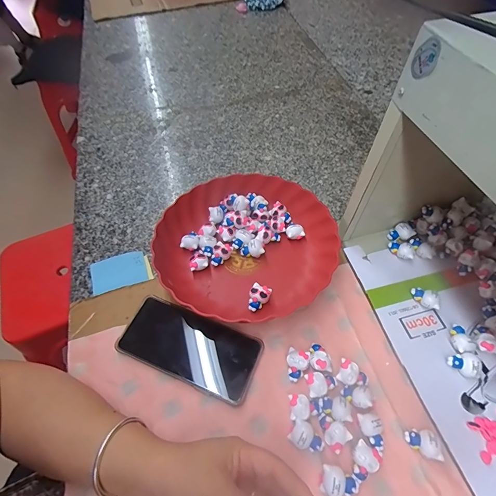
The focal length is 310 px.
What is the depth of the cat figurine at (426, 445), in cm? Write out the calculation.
Edge pixels: (405, 431), (444, 460)
True size across the line of sight ≈ 5.0 cm
Size in the image = √((444 - 405)² + (460 - 431)²) = 49 px
Distance = focal length · true size / size in the image = 310 · 5.0 / 49 = 31.6 cm
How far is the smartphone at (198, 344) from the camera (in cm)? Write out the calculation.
Edge pixels: (132, 319), (252, 376)
True size across the line of sight ≈ 15.8 cm
Size in the image = √((252 - 132)² + (376 - 319)²) = 133 px
Distance = focal length · true size / size in the image = 310 · 15.8 / 133 = 36.8 cm
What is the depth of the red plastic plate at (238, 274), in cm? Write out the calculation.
Edge pixels: (150, 247), (340, 247)
True size across the line of sight ≈ 27.2 cm
Size in the image = 340 - 150 = 190 px
Distance = focal length · true size / size in the image = 310 · 27.2 / 190 = 44.4 cm
